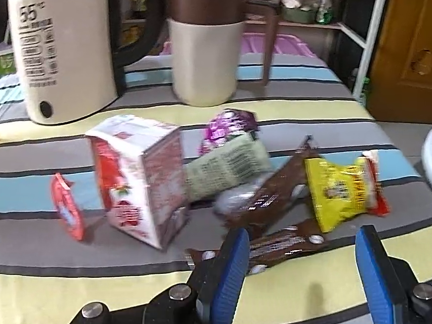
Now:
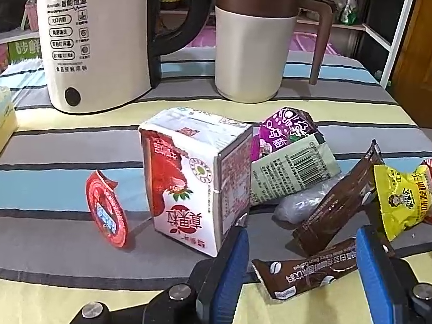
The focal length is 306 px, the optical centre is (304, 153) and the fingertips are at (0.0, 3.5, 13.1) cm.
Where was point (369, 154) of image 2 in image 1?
[302, 149]
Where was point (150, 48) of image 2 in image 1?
[113, 60]
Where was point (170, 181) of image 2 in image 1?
[114, 179]
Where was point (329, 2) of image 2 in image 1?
[274, 5]
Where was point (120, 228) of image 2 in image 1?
[77, 223]
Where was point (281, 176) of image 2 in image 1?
[219, 173]
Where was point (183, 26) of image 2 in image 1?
[141, 38]
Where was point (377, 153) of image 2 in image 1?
[312, 148]
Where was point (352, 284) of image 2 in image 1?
[288, 273]
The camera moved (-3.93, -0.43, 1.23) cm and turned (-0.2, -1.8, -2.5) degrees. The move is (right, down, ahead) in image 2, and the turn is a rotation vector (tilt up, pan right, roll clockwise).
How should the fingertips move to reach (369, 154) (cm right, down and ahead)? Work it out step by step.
In image 1: (302, 149)
Lens distortion: small
With the camera's turn undone = (302, 149) rotated by (0.2, 1.8, 2.5) degrees = (312, 148)
Parallax in x = 312 − 369 = -57 px
Pixels from centre = 312 − 304 = 8 px
Depth = (focal length × move right − pixels from centre × move ahead) ÷ parallax = (306 × (-3.93) − 8 × 1.23) ÷ (-57) = (-1202.58 − 9.84) ÷ (-57) = -1212.42 ÷ (-57) = 21.3 cm
Right of the camera = (x − centre x) × depth ÷ focal length = (369 − 304) × 21.3 ÷ 306 = 4.5 cm
Down from the camera = (y − centre y) × depth ÷ focal length = (154 − 153) × 21.3 ÷ 306 = 0.1 cm
Offset = (right, down, depth) − fingertips = (4.5, 0.1, 21.3) − (0.0, 3.5, 13.1) = (4.5, -3.4, 8.2) cm
Would closing now pinch that exact spot? no
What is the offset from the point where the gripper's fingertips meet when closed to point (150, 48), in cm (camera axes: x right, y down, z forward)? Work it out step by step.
In image 1: (113, 60)
Lens distortion: too large to triangulate
Depth ≈ 27.9 cm
Right of the camera ≈ -16.3 cm
Down from the camera ≈ -11.0 cm
Offset = (right, down, depth) − fingertips = (-16.3, -11.0, 27.9) − (0.0, 3.5, 13.1) = (-16.3, -14.5, 14.8) cm
Would closing now pinch that exact spot? no
